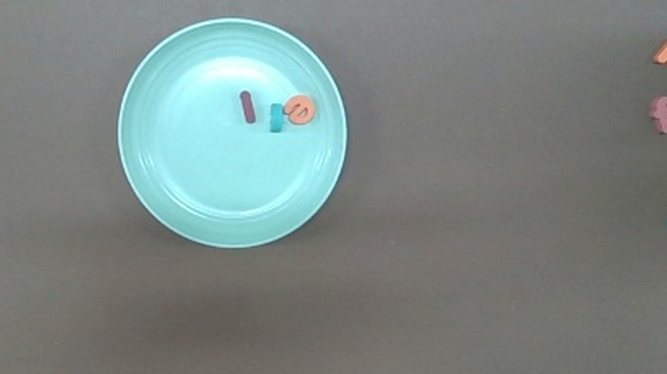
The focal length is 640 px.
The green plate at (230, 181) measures 7.8 inches across.
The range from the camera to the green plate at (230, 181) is 22.6 inches.
